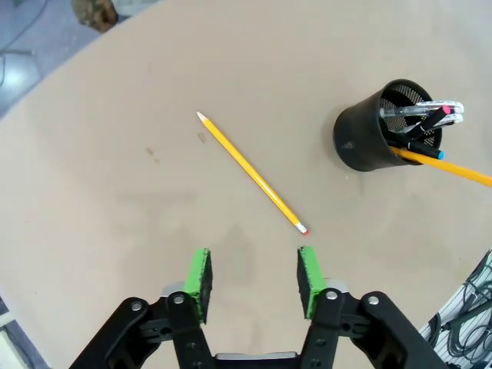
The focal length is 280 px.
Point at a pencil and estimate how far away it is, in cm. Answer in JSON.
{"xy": [205, 121], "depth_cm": 29.1}
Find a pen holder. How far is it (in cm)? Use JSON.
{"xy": [361, 146], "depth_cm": 25.6}
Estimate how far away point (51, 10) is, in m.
1.088
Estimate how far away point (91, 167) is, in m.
0.282
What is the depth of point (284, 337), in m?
0.305
